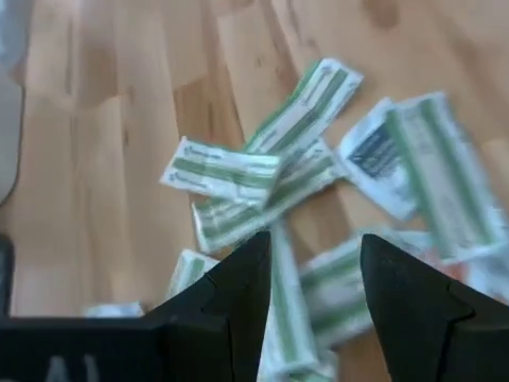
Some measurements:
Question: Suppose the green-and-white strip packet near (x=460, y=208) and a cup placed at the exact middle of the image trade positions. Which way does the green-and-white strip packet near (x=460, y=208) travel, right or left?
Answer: Left.

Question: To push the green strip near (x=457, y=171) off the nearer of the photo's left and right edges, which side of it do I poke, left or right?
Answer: Left.

